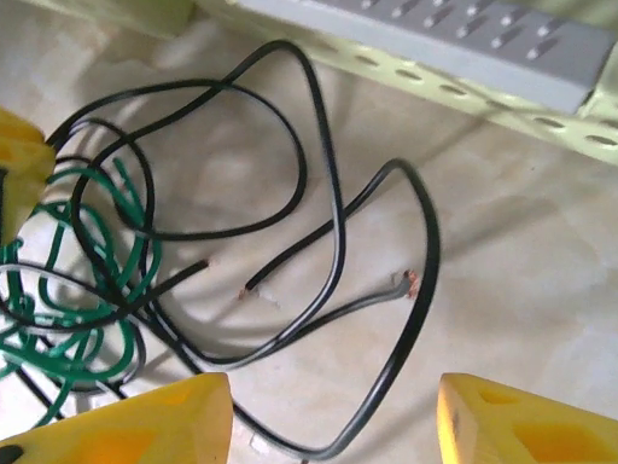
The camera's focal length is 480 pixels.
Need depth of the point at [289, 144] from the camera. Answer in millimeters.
182 mm.
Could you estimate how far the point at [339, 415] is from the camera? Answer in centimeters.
16.7 cm.
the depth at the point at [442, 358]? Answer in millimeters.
158 mm.
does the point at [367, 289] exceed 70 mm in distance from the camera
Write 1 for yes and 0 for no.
1
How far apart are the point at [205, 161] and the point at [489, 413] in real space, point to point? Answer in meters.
0.150 m.
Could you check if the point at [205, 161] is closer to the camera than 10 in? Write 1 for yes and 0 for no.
1
